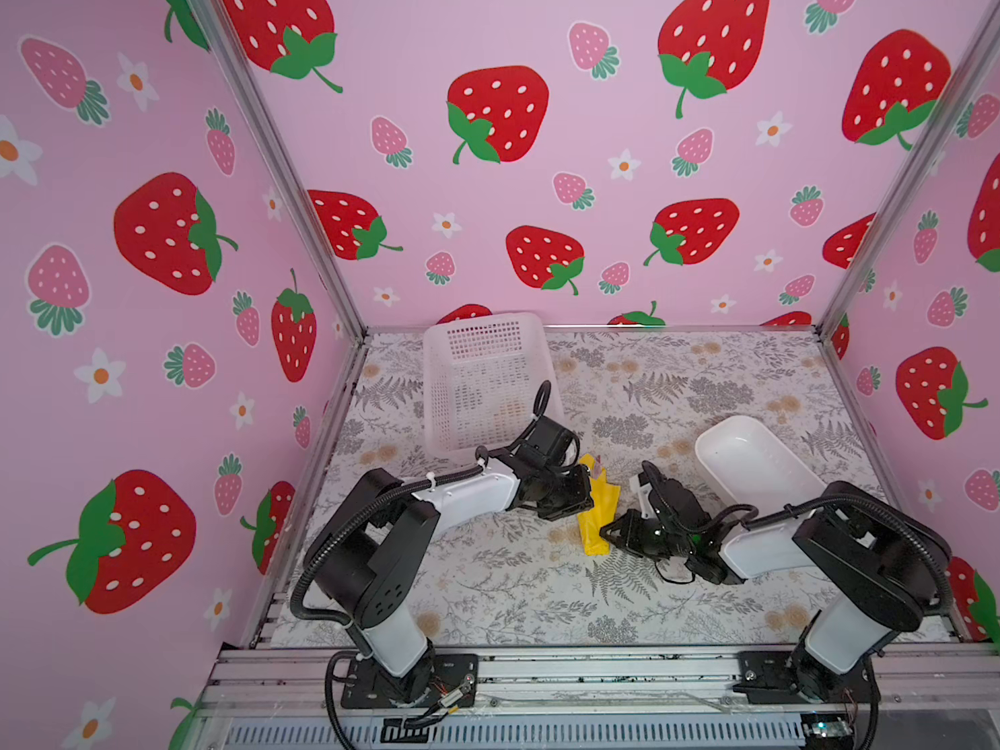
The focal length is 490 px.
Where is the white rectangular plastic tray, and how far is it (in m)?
(735, 456), 1.007 m
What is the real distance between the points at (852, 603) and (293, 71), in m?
1.11
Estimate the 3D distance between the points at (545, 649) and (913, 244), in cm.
102.3
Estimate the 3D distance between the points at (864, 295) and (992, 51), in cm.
48.6
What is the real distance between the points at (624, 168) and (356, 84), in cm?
49.9
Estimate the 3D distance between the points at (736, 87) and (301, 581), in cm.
95.6
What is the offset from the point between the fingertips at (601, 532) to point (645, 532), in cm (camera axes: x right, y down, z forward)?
6.6, -2.9, -9.4
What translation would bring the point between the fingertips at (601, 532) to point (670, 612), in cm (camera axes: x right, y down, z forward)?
11.0, 10.8, -8.3
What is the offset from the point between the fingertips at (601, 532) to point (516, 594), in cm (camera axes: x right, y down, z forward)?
-14.9, 8.8, -6.0
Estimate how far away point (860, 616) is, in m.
0.53
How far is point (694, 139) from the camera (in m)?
0.93
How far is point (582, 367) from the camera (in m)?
1.17
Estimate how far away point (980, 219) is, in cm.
81.0
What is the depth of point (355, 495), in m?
0.50
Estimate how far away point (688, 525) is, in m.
0.72
